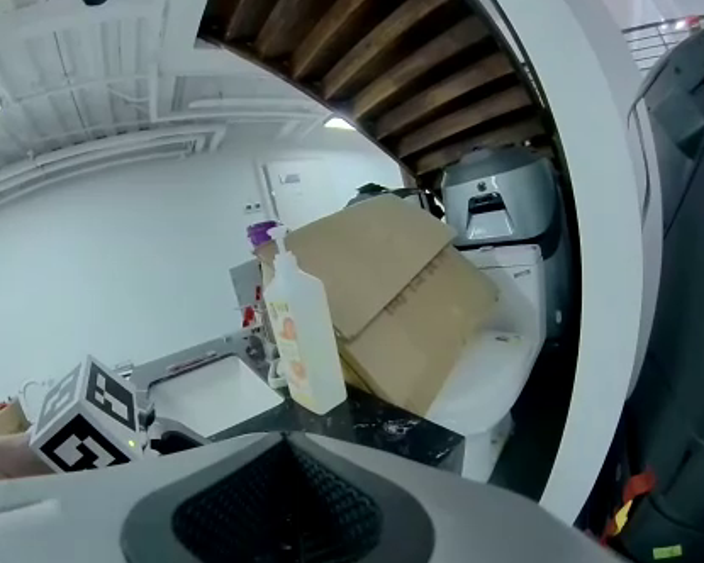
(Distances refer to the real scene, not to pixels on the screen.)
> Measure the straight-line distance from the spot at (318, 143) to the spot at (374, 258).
360.3 cm
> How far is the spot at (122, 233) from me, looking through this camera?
189.9 cm
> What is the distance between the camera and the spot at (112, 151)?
164.5 cm
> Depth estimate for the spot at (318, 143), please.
355.1 cm
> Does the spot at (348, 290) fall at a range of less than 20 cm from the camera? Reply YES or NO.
NO
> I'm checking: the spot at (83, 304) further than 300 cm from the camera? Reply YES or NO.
NO
